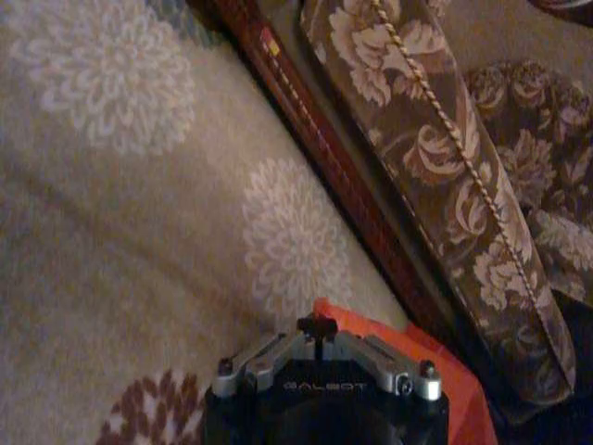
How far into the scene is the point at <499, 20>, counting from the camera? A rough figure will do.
50 inches.
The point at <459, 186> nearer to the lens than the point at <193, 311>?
No.
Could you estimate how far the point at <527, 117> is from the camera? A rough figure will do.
47 inches.
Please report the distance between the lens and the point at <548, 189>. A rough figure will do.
51 inches.
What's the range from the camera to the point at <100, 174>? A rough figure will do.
21 inches.
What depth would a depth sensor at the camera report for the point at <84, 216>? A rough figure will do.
19 inches.
